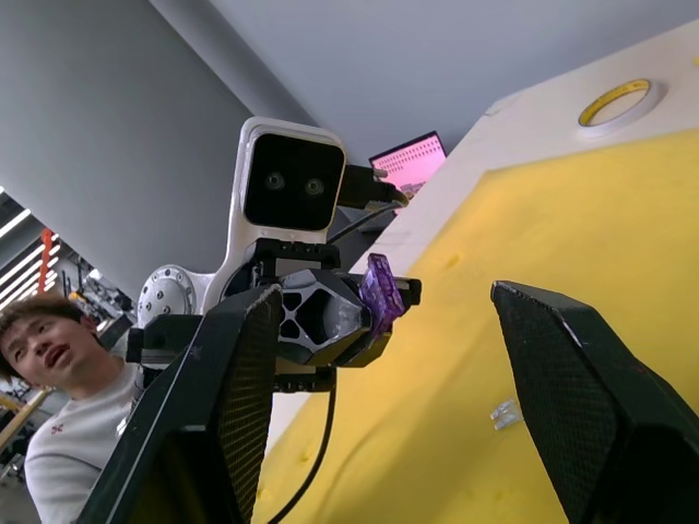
Guess how far the purple fuse at pixel <380, 293> is from the lens. Report lengths in cm. A rough figure will do. Digits only. -> 10
Is the spot at <518, 356> located more distant from the camera compared to the spot at <466, 251>? Answer yes or no. -> No.
Could you figure out which of the spot at <522, 385> and the spot at <412, 428> is farther away? -> spot at <412, 428>
At what distance from the camera does the spot at <523, 322> appear in cm? A rough figure will do. Digits only. -> 9
The spot at <595, 338> is how far from the camera in cm? A rough figure will do. Digits only. -> 7
How long would a straight line from the spot at <614, 337> to the purple fuse at pixel <380, 293> be in cm? A rough figure will do. Digits only. -> 5
